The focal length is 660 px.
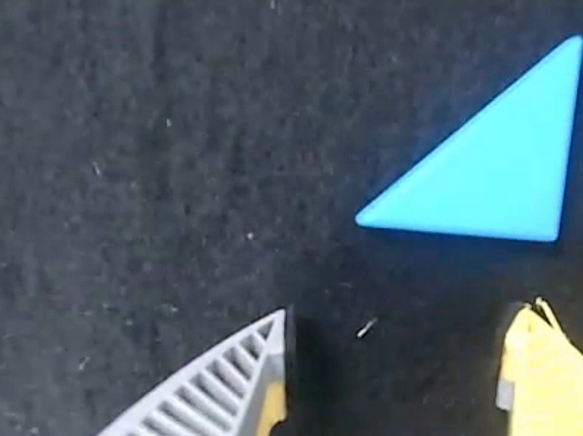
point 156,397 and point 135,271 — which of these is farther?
point 135,271

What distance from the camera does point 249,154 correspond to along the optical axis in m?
0.135

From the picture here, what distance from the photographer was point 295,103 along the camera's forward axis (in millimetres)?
133

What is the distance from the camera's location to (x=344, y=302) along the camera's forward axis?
0.447ft

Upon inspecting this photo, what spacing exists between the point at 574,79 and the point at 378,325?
6.2 cm

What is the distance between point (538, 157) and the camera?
129 mm

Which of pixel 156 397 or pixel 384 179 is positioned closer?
pixel 156 397

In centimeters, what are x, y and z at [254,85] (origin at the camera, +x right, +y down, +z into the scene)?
(-0.7, -2.6, 13.3)

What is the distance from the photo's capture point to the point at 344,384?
0.452ft

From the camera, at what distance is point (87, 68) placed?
0.447ft

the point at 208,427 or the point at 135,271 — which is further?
the point at 135,271

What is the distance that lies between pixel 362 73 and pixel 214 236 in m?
0.044

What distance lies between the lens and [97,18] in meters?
0.135

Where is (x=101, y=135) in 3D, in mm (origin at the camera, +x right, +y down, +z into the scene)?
(-38, -17, 137)

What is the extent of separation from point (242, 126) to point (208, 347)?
46 millimetres

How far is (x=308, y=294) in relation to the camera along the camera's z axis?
0.137 metres

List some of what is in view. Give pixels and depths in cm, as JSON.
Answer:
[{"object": "blue triangle", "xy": [497, 168], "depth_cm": 13.0}]
